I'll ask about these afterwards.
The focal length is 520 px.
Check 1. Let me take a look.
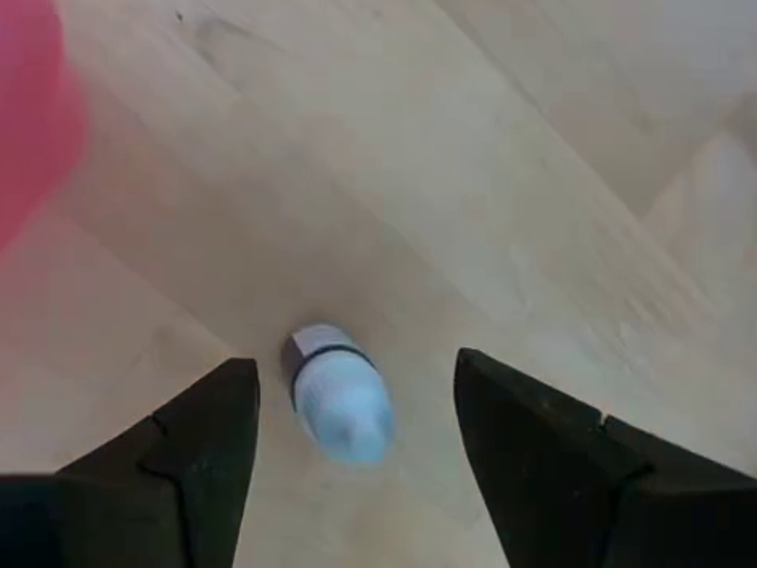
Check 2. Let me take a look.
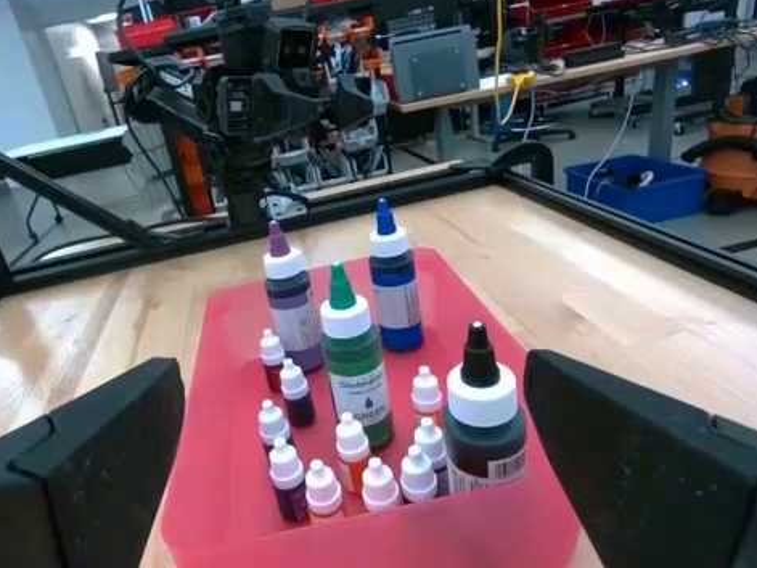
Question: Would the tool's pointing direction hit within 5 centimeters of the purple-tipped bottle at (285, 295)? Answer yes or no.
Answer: No

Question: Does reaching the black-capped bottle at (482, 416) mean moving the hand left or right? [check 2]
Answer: Right

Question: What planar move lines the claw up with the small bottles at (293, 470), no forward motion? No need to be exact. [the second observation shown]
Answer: Left: 2 centimeters; down: 13 centimeters

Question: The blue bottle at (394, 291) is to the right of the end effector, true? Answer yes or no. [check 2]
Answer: Yes

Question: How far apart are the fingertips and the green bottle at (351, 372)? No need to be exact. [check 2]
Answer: ~19 centimeters

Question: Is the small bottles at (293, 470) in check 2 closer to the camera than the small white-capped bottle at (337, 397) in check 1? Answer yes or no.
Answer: No

